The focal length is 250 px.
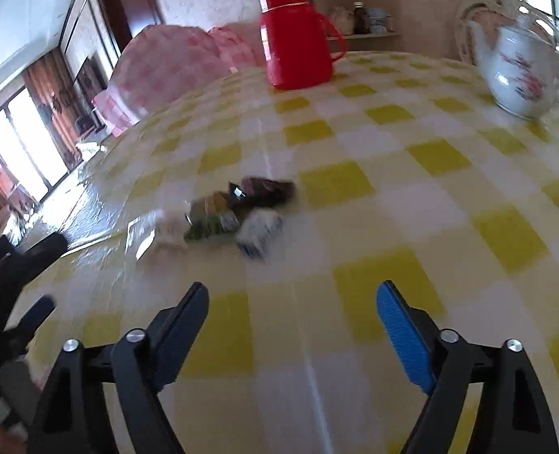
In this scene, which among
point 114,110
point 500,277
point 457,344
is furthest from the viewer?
point 114,110

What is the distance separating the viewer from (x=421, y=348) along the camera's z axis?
65 millimetres

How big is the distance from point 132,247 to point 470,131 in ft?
1.289

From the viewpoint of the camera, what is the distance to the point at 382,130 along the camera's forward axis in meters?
0.257

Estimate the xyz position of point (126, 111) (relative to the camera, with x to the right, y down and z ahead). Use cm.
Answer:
(-67.7, -49.4, 85.9)

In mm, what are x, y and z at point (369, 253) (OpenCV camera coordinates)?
(59, 18, 157)

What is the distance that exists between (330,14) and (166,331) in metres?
1.216

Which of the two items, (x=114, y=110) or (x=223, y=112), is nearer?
(x=223, y=112)

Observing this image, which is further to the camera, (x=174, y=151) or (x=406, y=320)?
(x=174, y=151)

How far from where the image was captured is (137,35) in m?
0.765

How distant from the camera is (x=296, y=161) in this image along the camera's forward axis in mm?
251

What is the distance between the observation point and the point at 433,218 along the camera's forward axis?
160 millimetres

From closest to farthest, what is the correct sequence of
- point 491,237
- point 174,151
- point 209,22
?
point 491,237, point 174,151, point 209,22

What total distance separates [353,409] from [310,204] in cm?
15.4

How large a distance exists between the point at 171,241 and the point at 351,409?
176 mm

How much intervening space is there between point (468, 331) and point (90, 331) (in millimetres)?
284

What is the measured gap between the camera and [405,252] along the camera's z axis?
150 millimetres

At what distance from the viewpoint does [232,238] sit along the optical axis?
197mm

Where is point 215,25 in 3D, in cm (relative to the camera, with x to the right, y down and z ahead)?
(-36.1, -106.2, 97.8)

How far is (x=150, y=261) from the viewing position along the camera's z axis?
20.4cm

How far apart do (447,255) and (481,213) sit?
0.181 ft

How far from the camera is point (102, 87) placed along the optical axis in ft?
7.365

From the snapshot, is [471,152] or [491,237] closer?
[491,237]
